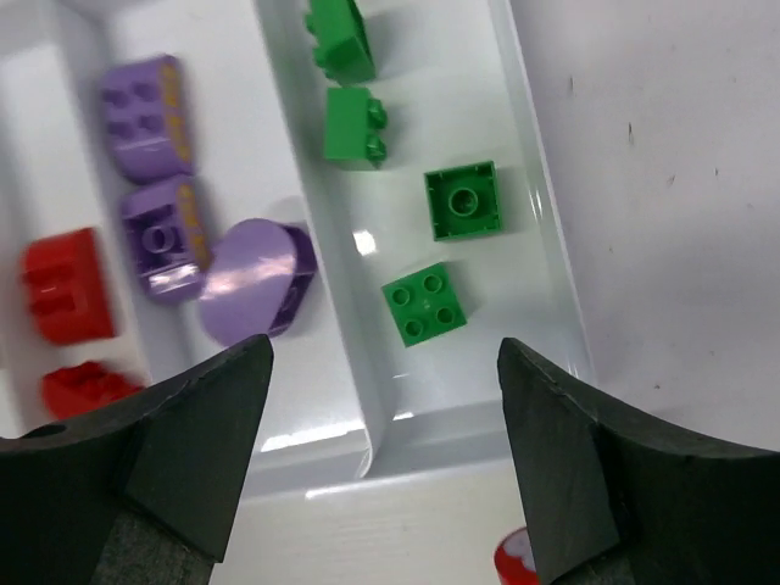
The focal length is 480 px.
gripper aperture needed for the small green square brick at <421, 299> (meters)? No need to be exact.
0.03 m wide.
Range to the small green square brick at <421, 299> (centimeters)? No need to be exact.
It's about 23 cm away.
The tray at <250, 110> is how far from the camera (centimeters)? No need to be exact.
Depth: 25 cm.
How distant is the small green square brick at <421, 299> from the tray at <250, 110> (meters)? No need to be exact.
Best guess: 0.13 m.
